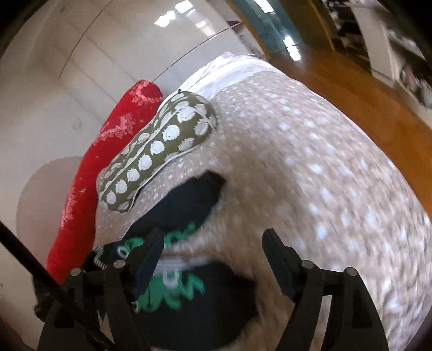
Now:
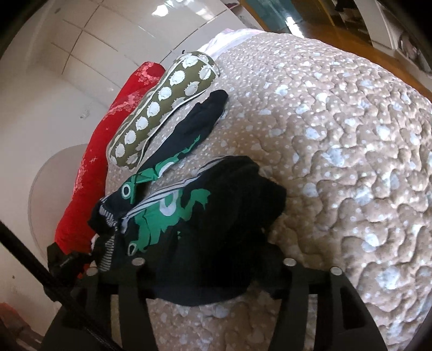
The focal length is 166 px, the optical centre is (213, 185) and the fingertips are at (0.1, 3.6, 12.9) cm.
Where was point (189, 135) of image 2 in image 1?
[183, 220]
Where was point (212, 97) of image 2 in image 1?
[209, 184]
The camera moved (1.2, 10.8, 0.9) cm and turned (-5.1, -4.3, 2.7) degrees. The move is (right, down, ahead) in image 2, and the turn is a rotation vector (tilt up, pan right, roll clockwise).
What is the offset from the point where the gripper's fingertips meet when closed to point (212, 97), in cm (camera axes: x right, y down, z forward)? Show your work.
Match in image 1: (209, 184)
Lens distortion: too large to triangulate
Depth by eye ≈ 22.8 cm
Right of the camera ≈ -0.2 cm
Down from the camera ≈ -13.4 cm
From the fingertips = (right, down, depth) - fingertips = (-0.2, -13.4, 22.8) - (0.1, 3.6, 12.9) = (-0.3, -17.0, 9.9) cm
Would the fingertips close on that exact spot? no
